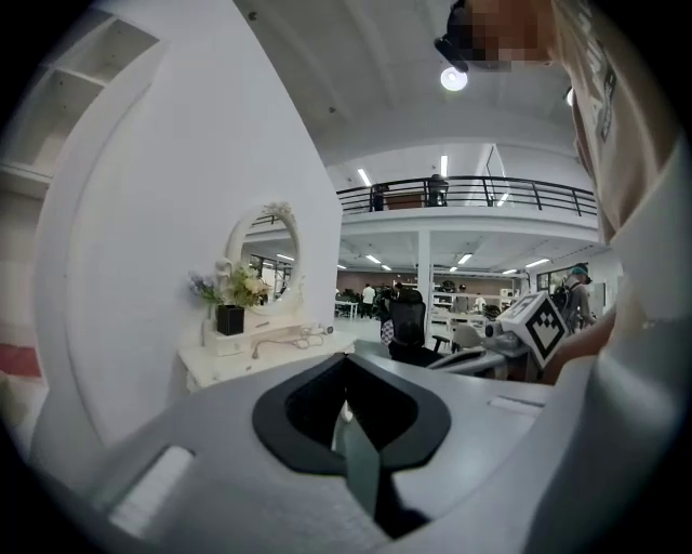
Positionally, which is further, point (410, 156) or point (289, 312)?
point (410, 156)

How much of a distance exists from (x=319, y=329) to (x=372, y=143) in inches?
192.43

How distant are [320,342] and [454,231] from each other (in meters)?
3.385

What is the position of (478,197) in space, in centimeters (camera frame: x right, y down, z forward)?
(313.1, -182.3, 301.5)

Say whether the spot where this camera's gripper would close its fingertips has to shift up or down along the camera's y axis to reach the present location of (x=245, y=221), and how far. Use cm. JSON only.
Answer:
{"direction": "up", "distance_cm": 33.8}

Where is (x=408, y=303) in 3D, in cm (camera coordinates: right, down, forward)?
(78.4, 36.4, 195.9)

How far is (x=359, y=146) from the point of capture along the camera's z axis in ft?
12.855

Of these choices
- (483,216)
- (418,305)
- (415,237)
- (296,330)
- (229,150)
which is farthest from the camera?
(415,237)

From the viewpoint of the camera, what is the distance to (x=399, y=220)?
3.416m

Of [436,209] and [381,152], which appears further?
[381,152]

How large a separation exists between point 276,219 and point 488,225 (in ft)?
12.082

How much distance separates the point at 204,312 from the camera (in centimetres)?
62.7

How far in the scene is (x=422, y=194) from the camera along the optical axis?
11.144ft

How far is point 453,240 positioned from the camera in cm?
353.6

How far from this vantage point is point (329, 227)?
5.316 ft

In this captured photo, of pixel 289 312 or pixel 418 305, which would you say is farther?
pixel 418 305

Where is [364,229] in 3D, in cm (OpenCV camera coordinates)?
(46.0, -107.4, 381.9)

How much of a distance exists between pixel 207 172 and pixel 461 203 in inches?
177.22

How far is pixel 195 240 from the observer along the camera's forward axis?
0.576m

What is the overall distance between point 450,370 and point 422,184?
4.484 meters

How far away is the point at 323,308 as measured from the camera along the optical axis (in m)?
1.549

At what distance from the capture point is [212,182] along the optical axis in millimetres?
603

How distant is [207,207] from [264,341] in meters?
0.743

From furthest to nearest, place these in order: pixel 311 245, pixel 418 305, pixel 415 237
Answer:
1. pixel 415 237
2. pixel 418 305
3. pixel 311 245

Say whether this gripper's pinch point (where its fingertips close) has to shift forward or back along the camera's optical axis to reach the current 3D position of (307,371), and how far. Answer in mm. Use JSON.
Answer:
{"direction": "back", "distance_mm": 33}

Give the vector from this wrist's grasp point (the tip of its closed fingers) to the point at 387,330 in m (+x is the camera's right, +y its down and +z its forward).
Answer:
(0.979, 1.269, 3.560)

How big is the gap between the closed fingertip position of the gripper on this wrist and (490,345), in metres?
0.202
